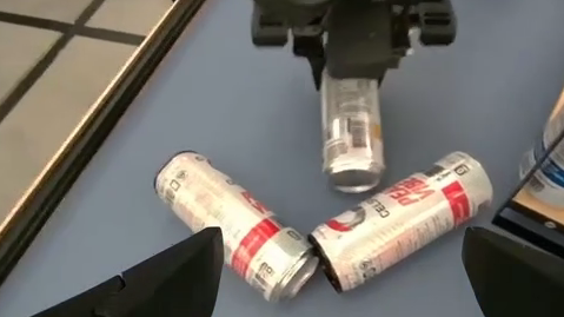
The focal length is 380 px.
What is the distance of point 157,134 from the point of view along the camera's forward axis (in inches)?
17.49

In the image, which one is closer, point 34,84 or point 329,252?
point 329,252

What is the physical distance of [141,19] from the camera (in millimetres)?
1878

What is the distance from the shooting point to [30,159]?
4.804 feet

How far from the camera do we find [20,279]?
0.36 meters

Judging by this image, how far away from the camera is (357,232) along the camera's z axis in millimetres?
289

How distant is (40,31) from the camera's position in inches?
75.37

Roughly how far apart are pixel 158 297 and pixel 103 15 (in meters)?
2.16

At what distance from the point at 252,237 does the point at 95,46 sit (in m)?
1.80

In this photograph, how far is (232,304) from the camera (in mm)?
322

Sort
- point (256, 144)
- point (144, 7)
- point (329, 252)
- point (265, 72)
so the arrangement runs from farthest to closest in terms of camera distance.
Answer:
point (144, 7) > point (265, 72) > point (256, 144) > point (329, 252)

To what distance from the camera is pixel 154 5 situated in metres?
1.93

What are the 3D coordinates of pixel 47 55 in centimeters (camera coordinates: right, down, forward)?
(-104.9, -45.8, 180.1)

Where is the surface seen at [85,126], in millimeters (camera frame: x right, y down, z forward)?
(-219, -35, 443)

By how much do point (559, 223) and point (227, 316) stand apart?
0.28 m

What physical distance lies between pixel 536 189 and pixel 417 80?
200 millimetres

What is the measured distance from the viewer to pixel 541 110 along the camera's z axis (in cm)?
39.7

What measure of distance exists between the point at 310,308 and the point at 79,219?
0.25m

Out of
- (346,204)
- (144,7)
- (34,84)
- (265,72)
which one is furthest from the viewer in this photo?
(144,7)

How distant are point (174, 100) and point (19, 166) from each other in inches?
50.57

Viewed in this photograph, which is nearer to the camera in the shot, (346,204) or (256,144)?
(346,204)

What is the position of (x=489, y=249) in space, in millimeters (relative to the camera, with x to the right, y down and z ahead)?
(51, 22, 88)

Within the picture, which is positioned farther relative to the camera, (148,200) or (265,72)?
(265,72)
